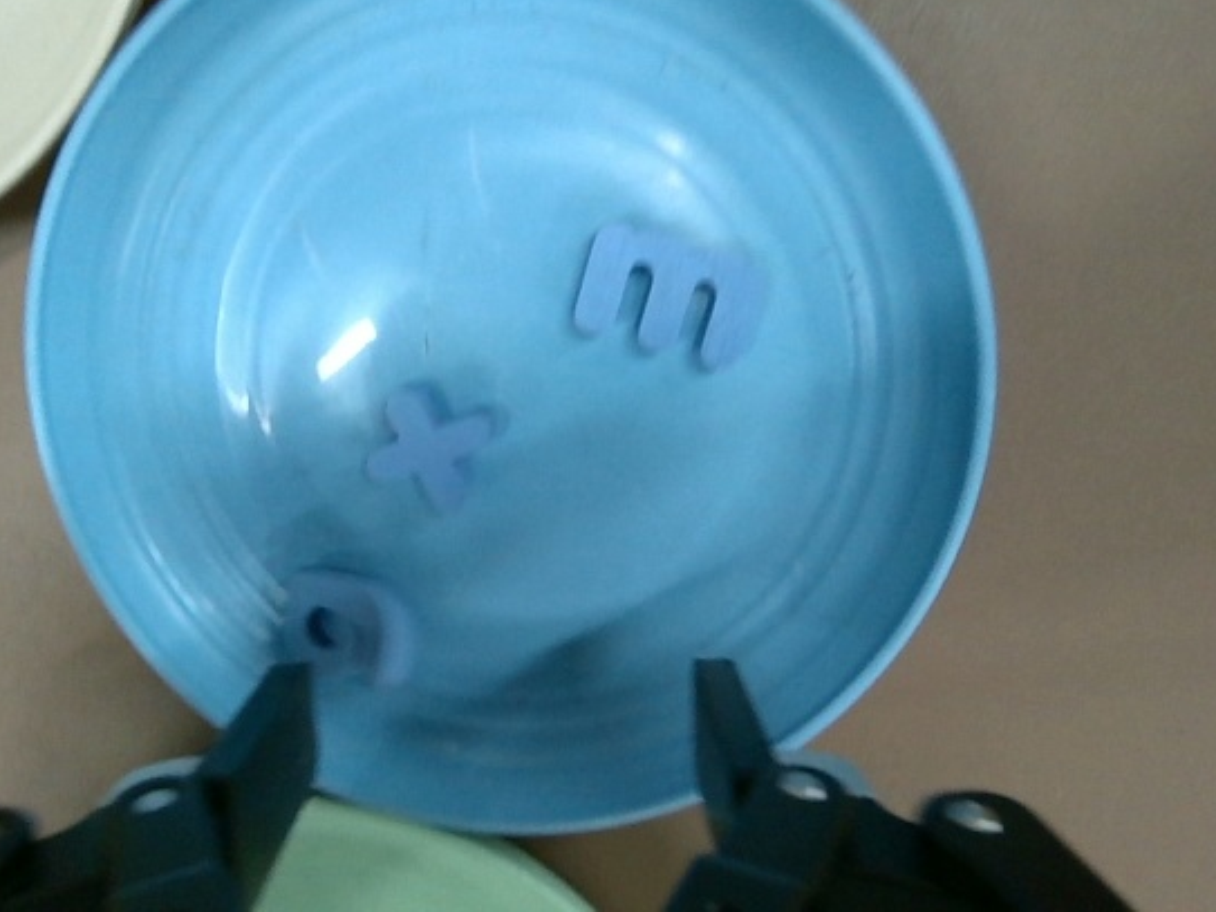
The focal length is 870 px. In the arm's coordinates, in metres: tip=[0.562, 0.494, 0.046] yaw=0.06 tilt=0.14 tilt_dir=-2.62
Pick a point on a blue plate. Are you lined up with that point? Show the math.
Blue plate: at (511, 272)
Going straight down, the gripper lands at: (534, 596)
Gap right in the image ≈ -0.003 m
Gap up in the image ≈ 0.076 m
Image right, in the arm's axes = (cos(yaw), sin(yaw)) = (cos(0.06), sin(0.06)) = (0.998, 0.060)
Image up, in the arm's axes = (-sin(yaw), cos(yaw)) = (-0.060, 0.998)
Move = gap right × image right + gap up × image up = -0.003 × (0.998, 0.060) + 0.076 × (-0.060, 0.998) = (-0.008, 0.076) m
Target = tip + move = (0.562, 0.494) + (-0.008, 0.076) = (0.554, 0.570) m
Distance to move = √((-0.008)² + 0.076²) = 0.076 m
Lined up (within 0.02 m)? 0.076 ≥ 0.02, so no
